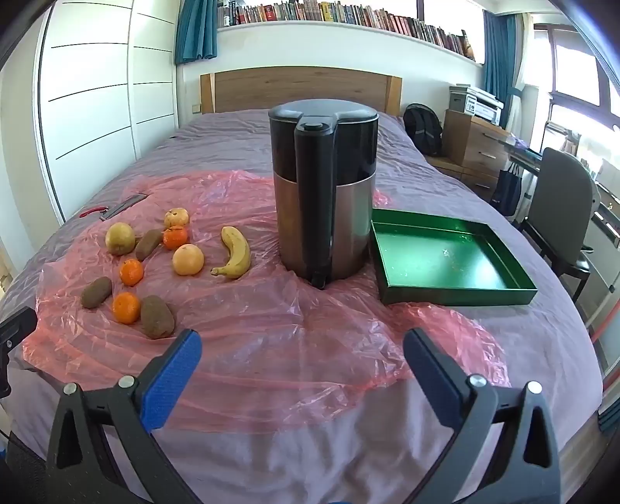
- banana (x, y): x=235, y=252
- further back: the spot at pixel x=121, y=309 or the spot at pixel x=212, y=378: the spot at pixel x=121, y=309
